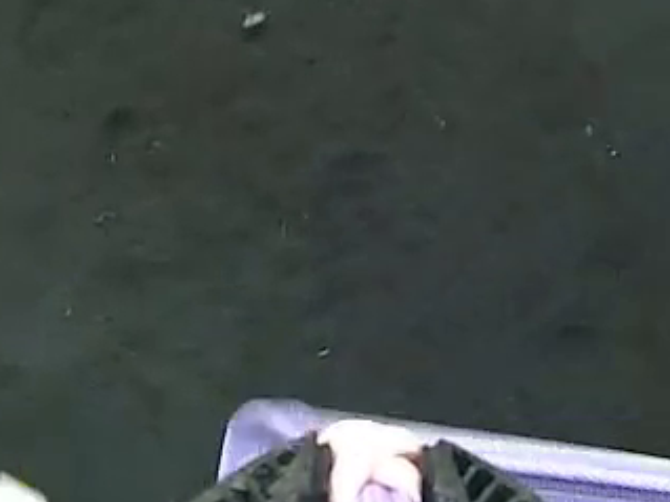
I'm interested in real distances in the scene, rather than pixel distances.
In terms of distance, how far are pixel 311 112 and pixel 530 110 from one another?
85 mm

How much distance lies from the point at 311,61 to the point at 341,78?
0.013m

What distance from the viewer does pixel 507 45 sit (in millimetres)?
376

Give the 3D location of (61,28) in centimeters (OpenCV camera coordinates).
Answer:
(-9.9, -8.1, 36.7)

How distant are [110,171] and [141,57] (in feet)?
0.151

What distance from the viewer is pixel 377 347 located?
0.337 m

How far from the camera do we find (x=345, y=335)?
1.108 feet

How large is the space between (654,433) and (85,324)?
0.673 feet

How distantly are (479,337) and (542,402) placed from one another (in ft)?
0.107

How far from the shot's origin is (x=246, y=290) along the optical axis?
0.340 m

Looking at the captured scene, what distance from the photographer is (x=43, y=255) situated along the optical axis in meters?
0.340

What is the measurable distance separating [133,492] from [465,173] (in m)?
0.165

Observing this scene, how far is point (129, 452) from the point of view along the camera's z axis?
0.322 meters

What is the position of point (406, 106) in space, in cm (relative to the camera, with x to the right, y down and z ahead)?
(2.7, -5.5, 36.7)

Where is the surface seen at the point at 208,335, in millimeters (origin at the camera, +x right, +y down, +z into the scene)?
(-44, 29, 335)

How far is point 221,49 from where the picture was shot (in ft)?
1.206

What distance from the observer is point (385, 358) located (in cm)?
33.6

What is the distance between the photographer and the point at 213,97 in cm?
36.1
